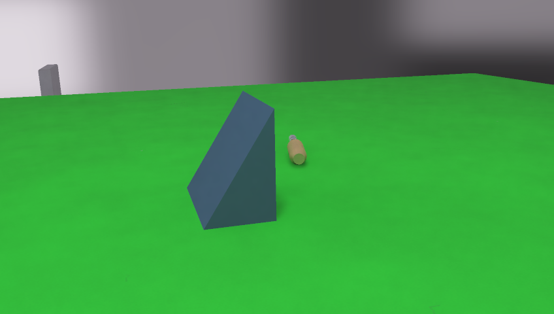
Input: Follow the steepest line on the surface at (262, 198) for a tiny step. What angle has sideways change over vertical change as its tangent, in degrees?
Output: 0
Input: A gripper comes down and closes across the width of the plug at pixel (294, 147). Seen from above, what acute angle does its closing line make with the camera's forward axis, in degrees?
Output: 88
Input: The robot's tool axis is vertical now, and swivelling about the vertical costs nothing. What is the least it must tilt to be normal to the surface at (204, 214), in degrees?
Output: 57
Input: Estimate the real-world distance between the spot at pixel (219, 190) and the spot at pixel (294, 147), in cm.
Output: 11.5
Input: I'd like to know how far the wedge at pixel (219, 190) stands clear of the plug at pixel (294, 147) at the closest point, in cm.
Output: 4.4
